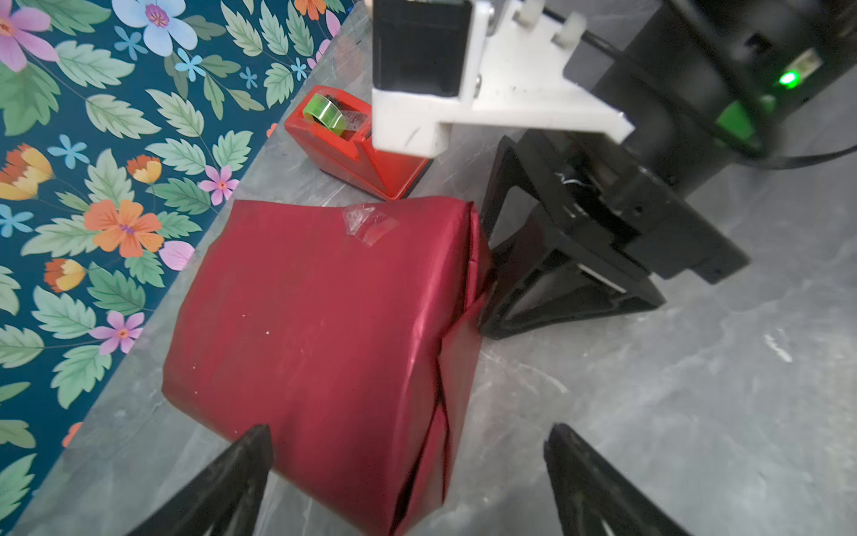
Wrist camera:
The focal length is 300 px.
You point straight at the red tape dispenser at pixel 328,123 after moving 0.074m to the left and 0.077m up.
The off-center distance of the glossy red wrapping paper at pixel 328,339 from the gripper centerline is 0.038m to the left.
Depth-wise, along the approach, the red tape dispenser at pixel 328,123 lies in front of the fingers by 0.245m.
Relative to the camera, the glossy red wrapping paper at pixel 328,339 sits at a depth of 0.142m.
